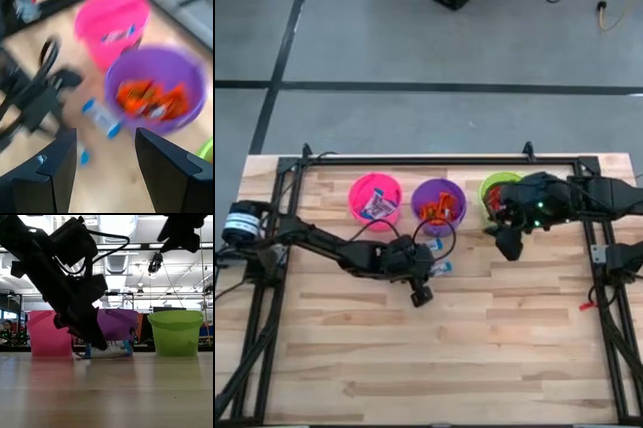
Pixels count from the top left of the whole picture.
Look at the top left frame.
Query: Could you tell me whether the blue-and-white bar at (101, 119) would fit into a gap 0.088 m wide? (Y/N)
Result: Y
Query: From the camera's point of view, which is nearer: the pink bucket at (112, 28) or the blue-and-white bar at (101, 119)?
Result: The blue-and-white bar
